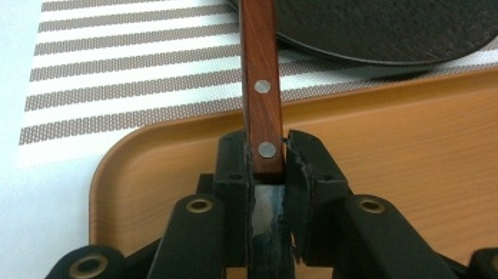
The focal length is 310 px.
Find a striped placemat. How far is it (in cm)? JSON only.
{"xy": [135, 69], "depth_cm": 19.2}
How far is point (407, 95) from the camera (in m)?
0.177
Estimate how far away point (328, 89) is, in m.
0.187
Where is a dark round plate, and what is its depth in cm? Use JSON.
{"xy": [389, 20], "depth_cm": 21.3}
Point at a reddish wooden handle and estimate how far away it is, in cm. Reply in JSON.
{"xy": [256, 15], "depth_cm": 11.7}
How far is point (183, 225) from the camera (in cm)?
6.5
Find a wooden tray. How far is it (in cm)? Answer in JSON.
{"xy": [432, 140], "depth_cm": 16.7}
